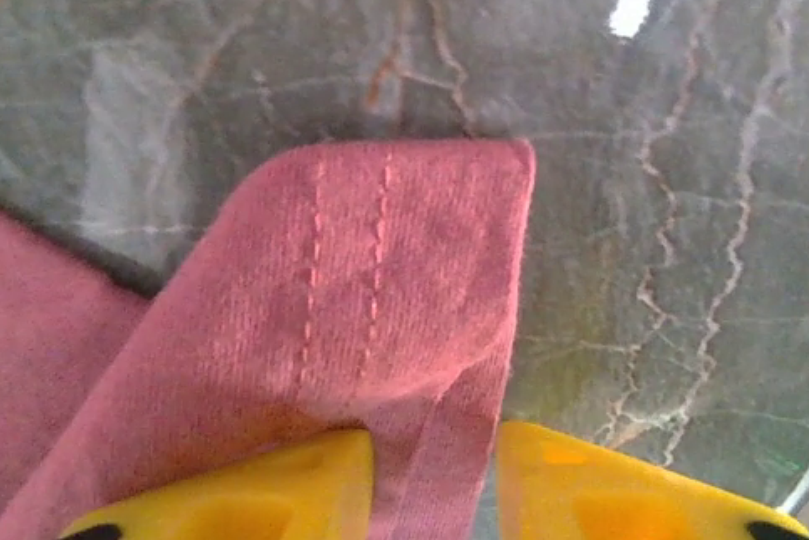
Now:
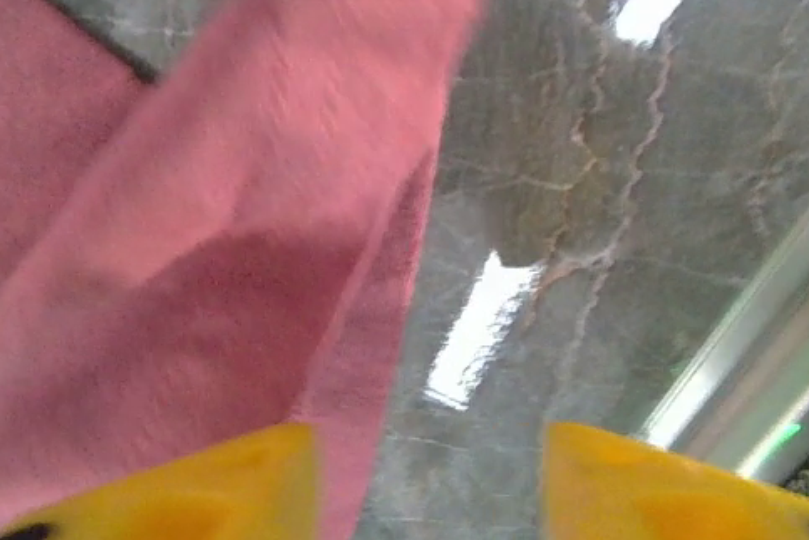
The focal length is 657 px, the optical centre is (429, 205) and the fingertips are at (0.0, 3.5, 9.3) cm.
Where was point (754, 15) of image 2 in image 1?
out of view
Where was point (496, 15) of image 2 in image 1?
[544, 177]
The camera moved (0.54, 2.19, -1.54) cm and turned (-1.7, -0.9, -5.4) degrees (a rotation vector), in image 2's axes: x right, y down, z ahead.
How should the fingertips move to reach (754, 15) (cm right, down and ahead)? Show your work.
Match in image 1: out of view, so can't triangulate
Depth by eye ≈ 9.0 cm
Right of the camera = (x - centre x) * depth / focal length = (754 - 429) * 9.0 / 657 = 4.5 cm
Down from the camera = (y - centre y) * depth / focal length = (15 - 205) * 9.0 / 657 = -2.6 cm
From the fingertips = (right, down, depth) - fingertips = (4.5, -2.6, 9.0) - (0.0, 3.5, 9.3) = (4.5, -6.1, -0.3) cm
Between the fingers? no
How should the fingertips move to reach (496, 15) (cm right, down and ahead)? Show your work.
Match in image 1: (544, 177)
Lens distortion: small
With the camera's turn undone = (544, 177) rotated by (1.7, 0.9, 5.4) degrees = (558, 169)
Disparity in y = 169 - 15 = 154 px
Pixels from centre = 169 - 205 = -36 px
Depth = (focal length * move down - pixels from centre * move ahead) / disparity = (657 * 2.19 - (-36) * (-1.54)) / 154 = (1438.83 - 55.44) / 154 = 1383.39 / 154 = 9.0 cm
Right of the camera = (x - centre x) * depth / focal length = (496 - 429) * 9.0 / 657 = 0.9 cm
Down from the camera = (y - centre y) * depth / focal length = (15 - 205) * 9.0 / 657 = -2.6 cm
From the fingertips = (right, down, depth) - fingertips = (0.9, -2.6, 9.0) - (0.0, 3.5, 9.3) = (0.9, -6.1, -0.3) cm
Between the fingers? no
